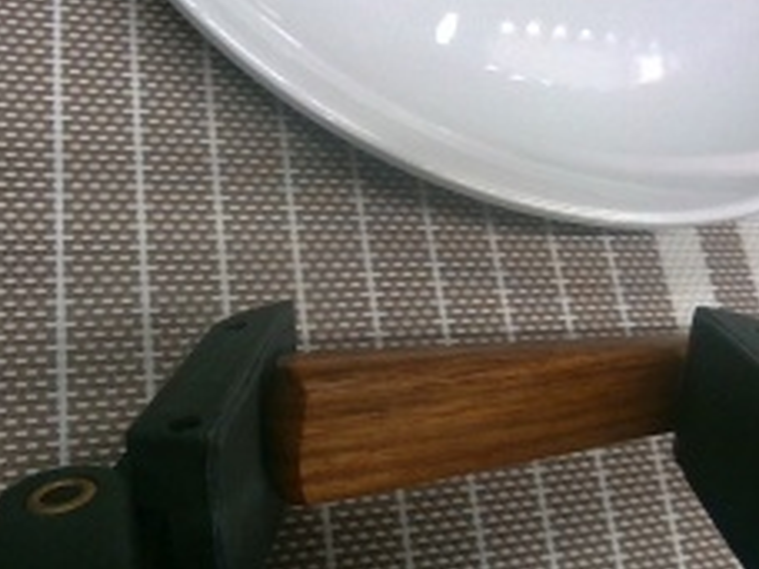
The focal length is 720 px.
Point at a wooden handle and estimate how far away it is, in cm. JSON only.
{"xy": [394, 420], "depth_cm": 8.5}
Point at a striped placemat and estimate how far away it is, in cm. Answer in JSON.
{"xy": [54, 191], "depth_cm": 11.9}
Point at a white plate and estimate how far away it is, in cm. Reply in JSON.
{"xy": [634, 81], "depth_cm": 16.3}
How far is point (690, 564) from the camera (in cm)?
13.2
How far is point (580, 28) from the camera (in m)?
0.164
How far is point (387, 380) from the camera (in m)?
0.085
